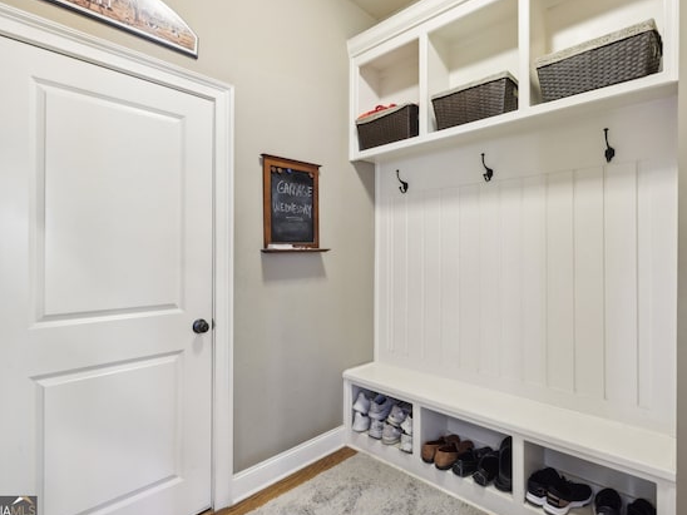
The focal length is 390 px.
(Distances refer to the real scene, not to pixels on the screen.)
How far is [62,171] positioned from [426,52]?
1.79m

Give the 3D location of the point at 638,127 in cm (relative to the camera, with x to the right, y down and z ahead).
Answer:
(127, -56, 162)

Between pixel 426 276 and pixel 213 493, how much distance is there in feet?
5.25

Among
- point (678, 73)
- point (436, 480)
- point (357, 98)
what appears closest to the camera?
point (678, 73)

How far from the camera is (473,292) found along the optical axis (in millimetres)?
2169

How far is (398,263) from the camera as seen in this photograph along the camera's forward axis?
100 inches

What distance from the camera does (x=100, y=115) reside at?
5.14 feet

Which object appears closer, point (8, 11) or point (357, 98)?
point (8, 11)

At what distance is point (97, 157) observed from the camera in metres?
1.56

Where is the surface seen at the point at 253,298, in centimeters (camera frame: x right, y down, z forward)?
(-46, 21, 203)

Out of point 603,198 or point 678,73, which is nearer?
point 678,73

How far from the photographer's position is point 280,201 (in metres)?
2.10

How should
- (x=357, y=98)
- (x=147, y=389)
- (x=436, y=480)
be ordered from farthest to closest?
(x=357, y=98) → (x=436, y=480) → (x=147, y=389)

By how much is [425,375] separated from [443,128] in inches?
57.1

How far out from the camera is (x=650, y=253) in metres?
1.60

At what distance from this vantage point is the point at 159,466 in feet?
5.72

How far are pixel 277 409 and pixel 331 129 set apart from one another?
165 centimetres

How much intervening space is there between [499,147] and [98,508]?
246cm

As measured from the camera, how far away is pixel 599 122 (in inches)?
67.6

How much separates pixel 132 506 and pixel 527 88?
2467 mm

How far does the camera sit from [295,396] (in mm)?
2223

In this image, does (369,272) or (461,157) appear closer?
(461,157)

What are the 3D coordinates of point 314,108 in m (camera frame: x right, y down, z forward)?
(-0.17, -0.87, 2.28)
